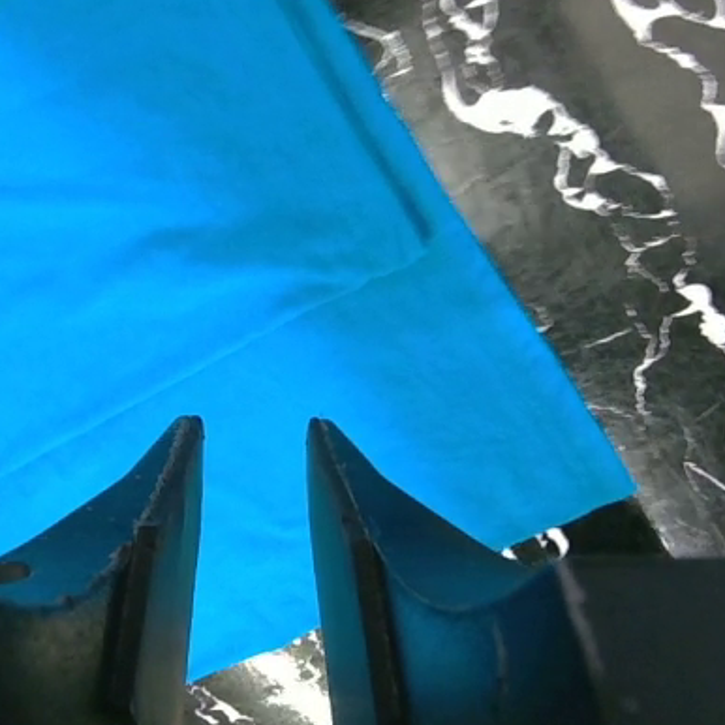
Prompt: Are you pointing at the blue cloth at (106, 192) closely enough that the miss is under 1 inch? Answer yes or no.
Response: no

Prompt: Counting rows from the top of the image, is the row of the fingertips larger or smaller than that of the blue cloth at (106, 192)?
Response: larger

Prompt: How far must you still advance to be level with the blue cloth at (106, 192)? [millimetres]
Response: approx. 122 millimetres

